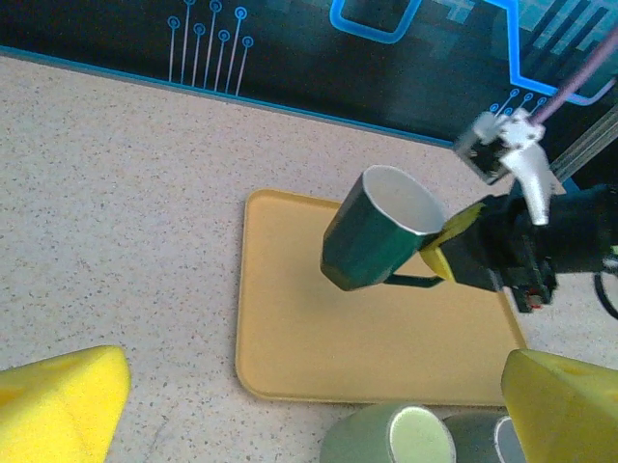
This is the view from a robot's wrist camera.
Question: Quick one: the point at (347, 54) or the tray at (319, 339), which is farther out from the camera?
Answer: Of the tray at (319, 339) and the point at (347, 54), the more distant from the viewpoint is the point at (347, 54).

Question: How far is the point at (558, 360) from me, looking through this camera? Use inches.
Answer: The depth of the point at (558, 360) is 3.2 inches.

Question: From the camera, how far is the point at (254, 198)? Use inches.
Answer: The point at (254, 198) lies at roughly 19.6 inches from the camera.

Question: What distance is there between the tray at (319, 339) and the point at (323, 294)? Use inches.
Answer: The segment joining the tray at (319, 339) and the point at (323, 294) has a length of 2.2 inches.

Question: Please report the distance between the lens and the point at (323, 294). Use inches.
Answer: Along the camera's viewing axis, the point at (323, 294) is 17.4 inches out.

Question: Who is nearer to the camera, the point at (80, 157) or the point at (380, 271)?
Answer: Of the point at (80, 157) and the point at (380, 271), the one in front from the camera's view is the point at (380, 271).

